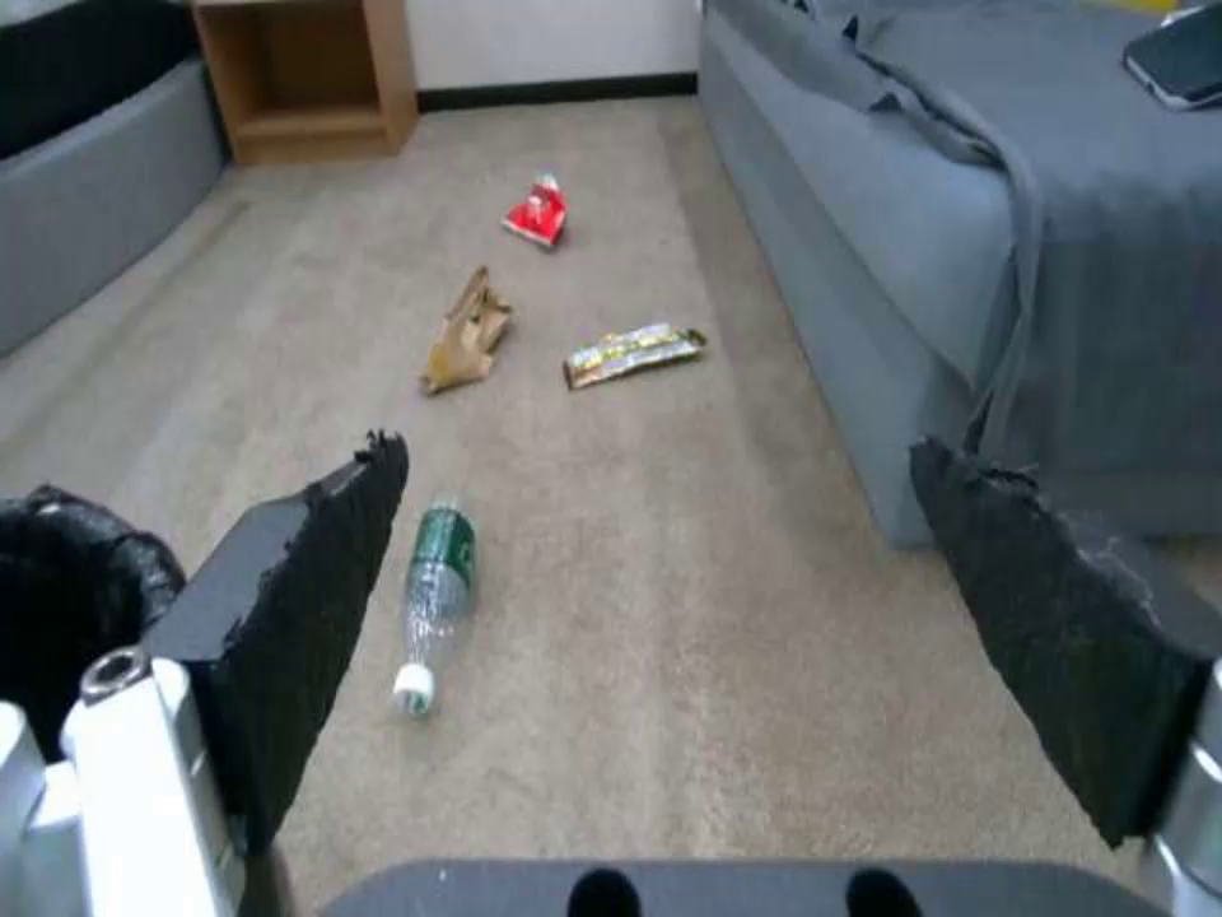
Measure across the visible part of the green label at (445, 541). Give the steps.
True size ~ 5.6 cm
Opposite edges: (419, 529), (474, 554)
Size in the image = sqrt((474 - 419)**2 + (554 - 529)**2) = 60 px
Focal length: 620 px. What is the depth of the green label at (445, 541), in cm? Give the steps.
Depth = focal length * true size / size in the image = 620 * 5.6 / 60 = 57.9 cm
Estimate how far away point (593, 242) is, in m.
1.179
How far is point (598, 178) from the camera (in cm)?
140.3
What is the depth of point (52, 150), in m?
1.042
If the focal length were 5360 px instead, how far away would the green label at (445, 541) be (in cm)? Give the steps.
Depth = focal length * true size / size in the image = 5360 * 5.6 / 60 = 500.3 cm
